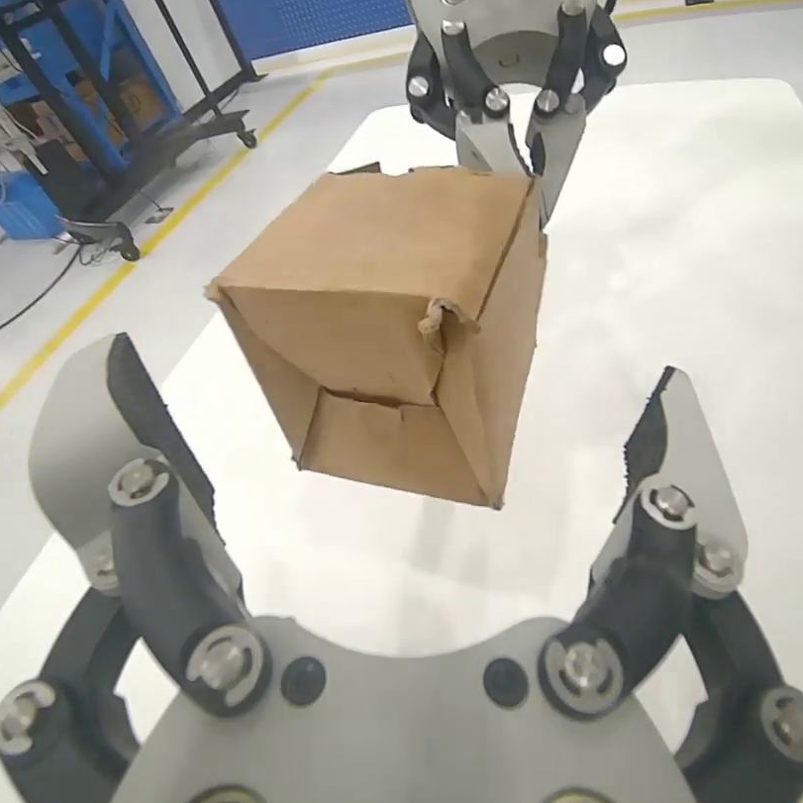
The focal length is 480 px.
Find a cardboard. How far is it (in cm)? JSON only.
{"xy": [380, 312], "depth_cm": 11.6}
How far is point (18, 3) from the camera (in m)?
1.68
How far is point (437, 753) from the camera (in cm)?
4.9
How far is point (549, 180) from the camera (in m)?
0.18
